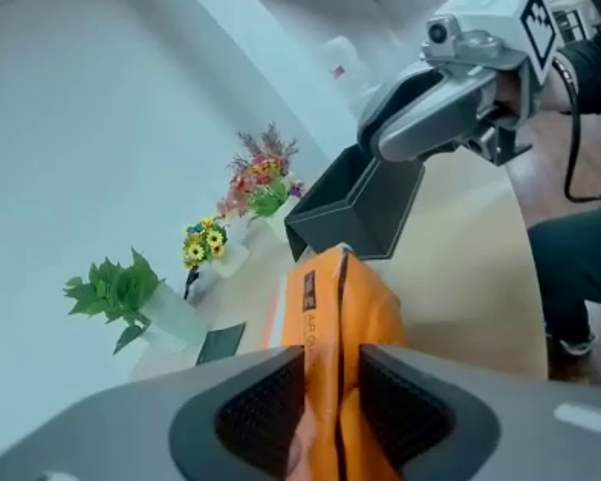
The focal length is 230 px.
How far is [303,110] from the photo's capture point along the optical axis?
1166mm

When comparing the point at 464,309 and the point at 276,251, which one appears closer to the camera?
the point at 464,309

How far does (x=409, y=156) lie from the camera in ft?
0.467

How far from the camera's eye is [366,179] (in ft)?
0.820

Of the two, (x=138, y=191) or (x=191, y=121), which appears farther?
(x=191, y=121)

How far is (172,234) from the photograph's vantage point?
3.141 ft

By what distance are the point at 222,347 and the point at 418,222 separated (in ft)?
1.225

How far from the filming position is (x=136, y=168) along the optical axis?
880mm

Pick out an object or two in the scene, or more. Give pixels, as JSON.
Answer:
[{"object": "pack", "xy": [340, 339]}]

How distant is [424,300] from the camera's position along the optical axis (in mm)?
193

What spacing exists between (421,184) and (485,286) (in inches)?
8.55

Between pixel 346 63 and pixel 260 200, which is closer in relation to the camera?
pixel 260 200

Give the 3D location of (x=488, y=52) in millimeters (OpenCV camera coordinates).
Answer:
(132, -139, 105)

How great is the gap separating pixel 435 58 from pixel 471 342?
0.797ft

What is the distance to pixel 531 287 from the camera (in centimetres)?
12.7

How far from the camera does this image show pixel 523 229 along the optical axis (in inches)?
6.30

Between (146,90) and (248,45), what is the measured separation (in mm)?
562

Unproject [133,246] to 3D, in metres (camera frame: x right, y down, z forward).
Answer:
(-0.676, 0.026, 0.849)
